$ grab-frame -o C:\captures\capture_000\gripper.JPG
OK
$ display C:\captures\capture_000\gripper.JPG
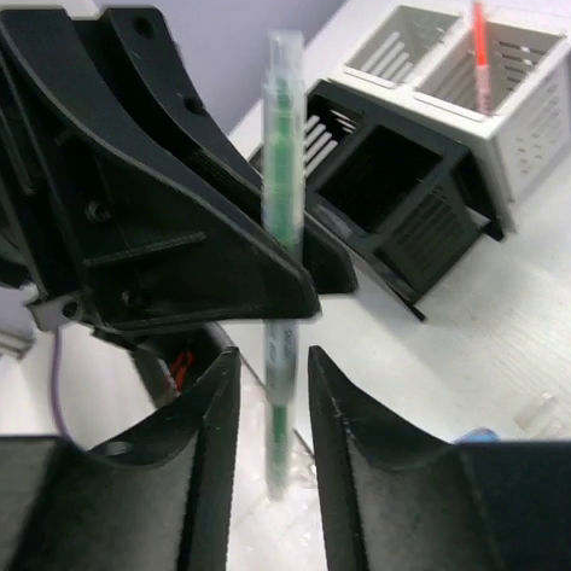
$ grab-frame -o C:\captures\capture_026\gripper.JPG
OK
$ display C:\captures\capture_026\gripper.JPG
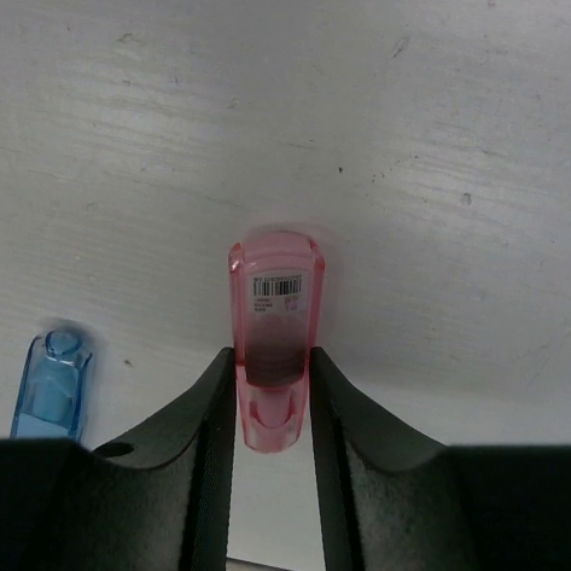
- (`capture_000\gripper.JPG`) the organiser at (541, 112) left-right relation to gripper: right
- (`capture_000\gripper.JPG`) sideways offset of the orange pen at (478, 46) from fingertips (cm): right: 15.9
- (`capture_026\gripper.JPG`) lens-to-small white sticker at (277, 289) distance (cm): 12.8
